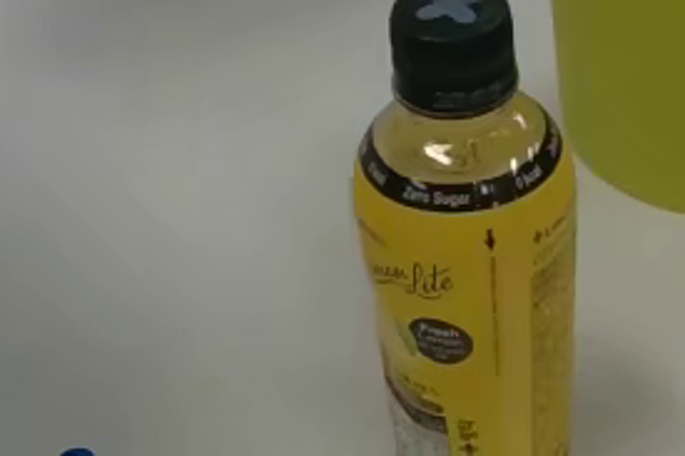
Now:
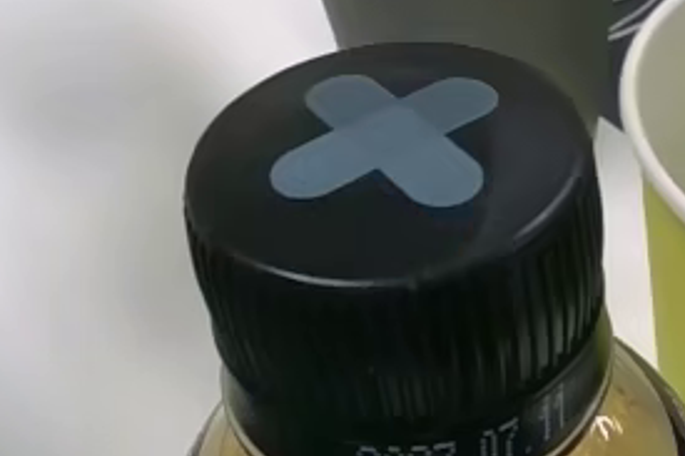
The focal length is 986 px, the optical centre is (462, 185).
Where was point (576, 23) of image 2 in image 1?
out of view
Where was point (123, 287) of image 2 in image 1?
[44, 29]
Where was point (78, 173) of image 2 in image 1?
out of view
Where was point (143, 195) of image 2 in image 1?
out of view
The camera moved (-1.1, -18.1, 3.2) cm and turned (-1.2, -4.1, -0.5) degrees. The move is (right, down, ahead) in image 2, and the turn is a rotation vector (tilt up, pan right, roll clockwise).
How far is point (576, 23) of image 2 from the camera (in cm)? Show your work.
Match in image 1: out of view, so can't triangulate
Estimated depth ≈ 54.7 cm
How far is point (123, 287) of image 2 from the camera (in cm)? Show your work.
Match in image 1: (44, 29)
Lens distortion: small
Corrected for the turn = (44, 29) rotated by (1.2, 4.1, 0.5) degrees = (125, 9)
Shift in y = 9 − 287 = -278 px
Pixels from centre = 9 − 185 = -176 px
Depth = (focal length × move down − pixels from centre × move ahead) / shift = (986 × (-18.1) − (-176) × 3.2) / (-278) = (-17846.6 − (-563.2)) / (-278) = -17283.4 / (-278) = 62.2 cm
